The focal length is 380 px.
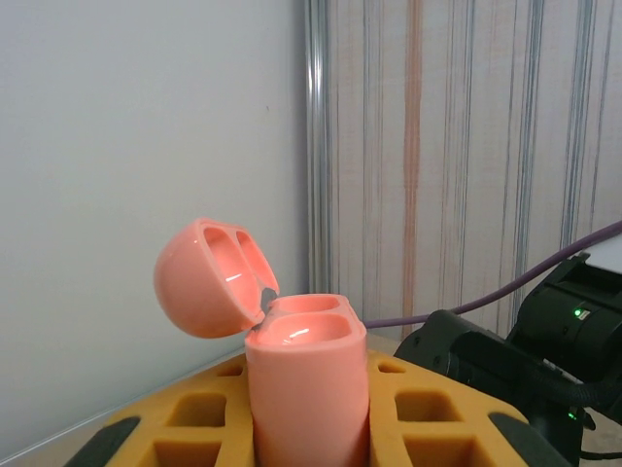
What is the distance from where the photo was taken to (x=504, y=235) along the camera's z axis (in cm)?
73.6

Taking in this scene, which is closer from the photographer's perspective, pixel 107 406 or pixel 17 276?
pixel 17 276

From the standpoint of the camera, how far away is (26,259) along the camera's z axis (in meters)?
0.569

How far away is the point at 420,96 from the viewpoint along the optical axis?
810mm

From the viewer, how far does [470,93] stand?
2.448 ft

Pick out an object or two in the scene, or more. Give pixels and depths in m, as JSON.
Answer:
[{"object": "charging case", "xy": [309, 389], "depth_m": 0.056}]

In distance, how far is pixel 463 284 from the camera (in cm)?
79.8

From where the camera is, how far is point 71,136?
0.595m

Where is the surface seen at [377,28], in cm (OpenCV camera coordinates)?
(16.0, -45.7, 85.2)

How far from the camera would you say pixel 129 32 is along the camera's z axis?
64.6 centimetres

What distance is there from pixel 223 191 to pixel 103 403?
46.8cm

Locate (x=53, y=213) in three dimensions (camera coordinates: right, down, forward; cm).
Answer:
(-39.8, -2.7, 58.9)

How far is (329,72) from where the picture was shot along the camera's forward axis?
3.085ft

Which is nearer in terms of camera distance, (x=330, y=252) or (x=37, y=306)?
(x=37, y=306)

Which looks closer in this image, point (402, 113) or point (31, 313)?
point (31, 313)

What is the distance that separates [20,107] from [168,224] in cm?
29.6

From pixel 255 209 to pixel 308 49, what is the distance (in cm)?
42.6

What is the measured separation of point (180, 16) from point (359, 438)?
82.8 centimetres
